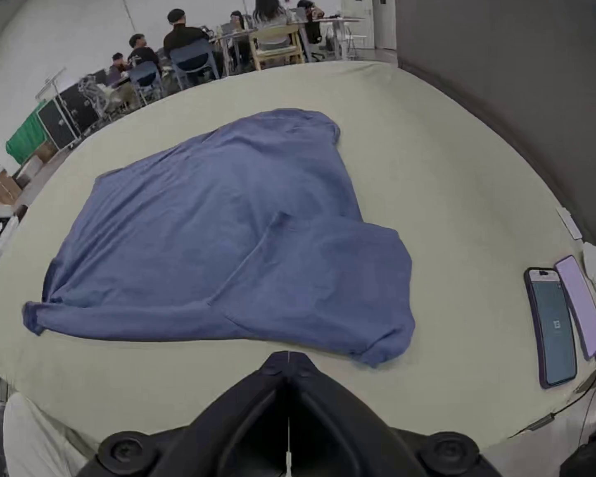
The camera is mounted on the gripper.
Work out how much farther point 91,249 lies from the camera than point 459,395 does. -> 18.7 centimeters
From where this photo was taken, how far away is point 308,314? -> 22.9 centimeters
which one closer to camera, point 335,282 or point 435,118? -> Point 335,282
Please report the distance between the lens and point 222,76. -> 271.8 centimeters
